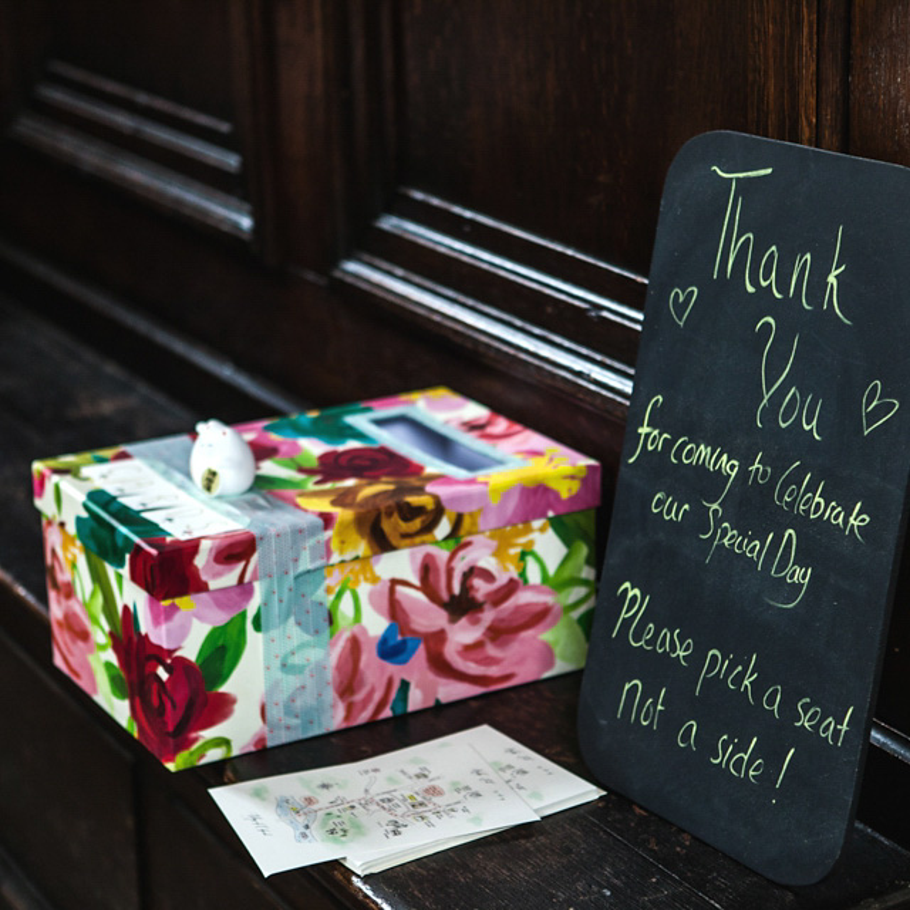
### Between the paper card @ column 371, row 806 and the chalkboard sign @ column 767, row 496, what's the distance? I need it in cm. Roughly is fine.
29

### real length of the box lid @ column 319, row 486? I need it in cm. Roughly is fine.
33

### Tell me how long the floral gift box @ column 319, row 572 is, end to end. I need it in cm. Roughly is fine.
33

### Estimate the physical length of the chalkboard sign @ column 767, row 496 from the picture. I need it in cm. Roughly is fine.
39

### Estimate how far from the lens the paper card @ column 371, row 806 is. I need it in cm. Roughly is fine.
137

